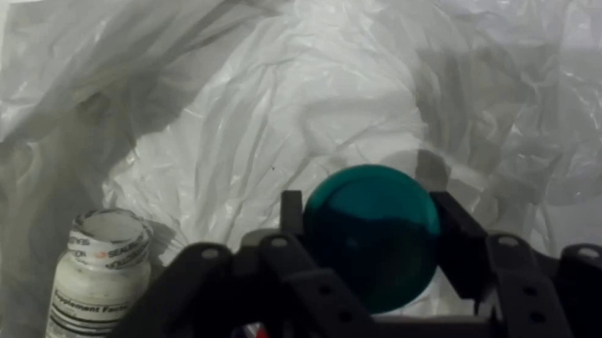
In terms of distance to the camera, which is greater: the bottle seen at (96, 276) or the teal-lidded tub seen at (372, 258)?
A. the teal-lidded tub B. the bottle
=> B.
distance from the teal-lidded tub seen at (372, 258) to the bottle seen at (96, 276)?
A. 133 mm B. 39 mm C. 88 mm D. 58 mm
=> A.
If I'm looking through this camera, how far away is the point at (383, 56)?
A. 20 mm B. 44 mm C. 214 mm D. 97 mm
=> C.
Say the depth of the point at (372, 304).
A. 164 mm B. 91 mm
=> A.
